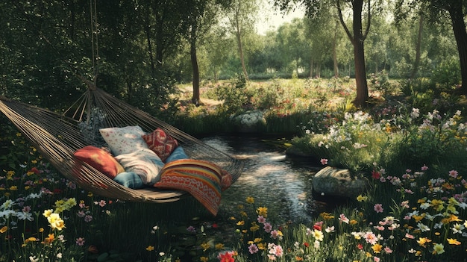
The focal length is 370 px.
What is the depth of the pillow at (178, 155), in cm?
453.9
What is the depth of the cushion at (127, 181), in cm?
357.6
